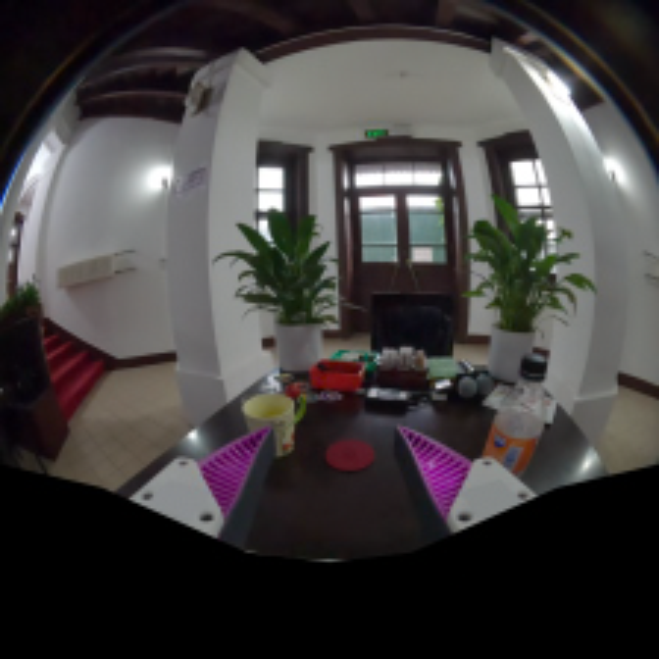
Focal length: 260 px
Query: From this vantage point, how far off is the dark table at x=330, y=507, in m? Return JSON.
Result: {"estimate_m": 0.3}
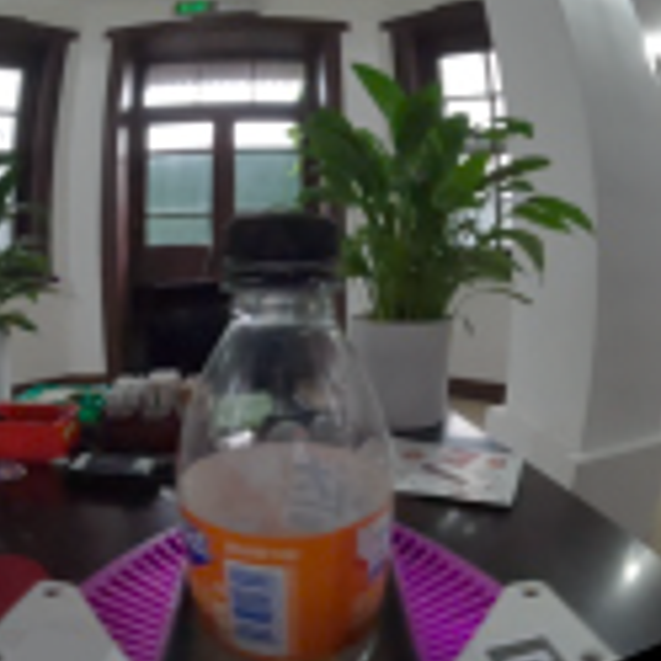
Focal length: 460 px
Query: From this vantage point, how far off is the dark-framed doorway at x=221, y=162, in m? Return JSON.
Result: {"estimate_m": 3.6}
